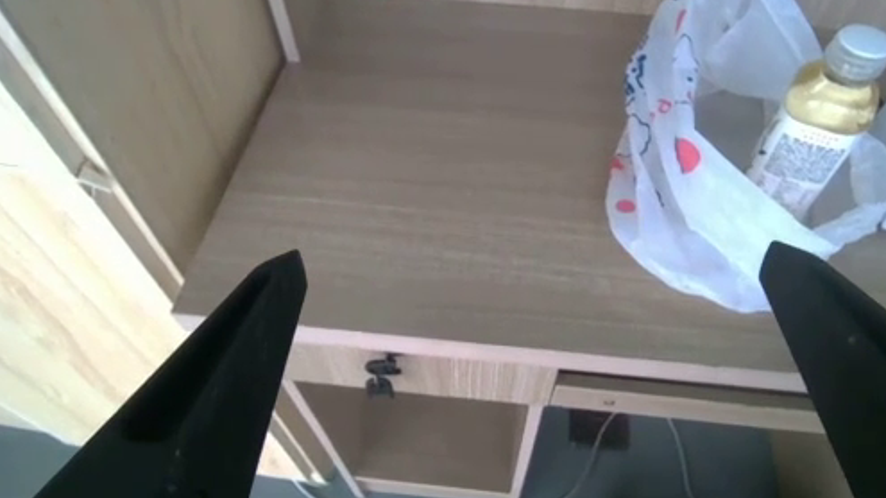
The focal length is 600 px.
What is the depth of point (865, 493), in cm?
9.8
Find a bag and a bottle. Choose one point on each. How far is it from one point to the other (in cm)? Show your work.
Bag: pixel (697, 221), depth ≈ 45.2 cm
Bottle: pixel (827, 111), depth ≈ 41.8 cm
Difference in the image plane ≈ 10.9 cm
Depth difference = 45.2 - 41.8 = 3.4 cm
Total distance = sqrt(difference in the image plane^2 + depth difference^2) = sqrt(10.9^2 + 3.4^2) = 11.4 cm
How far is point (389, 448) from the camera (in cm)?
100.4
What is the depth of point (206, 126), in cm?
52.7
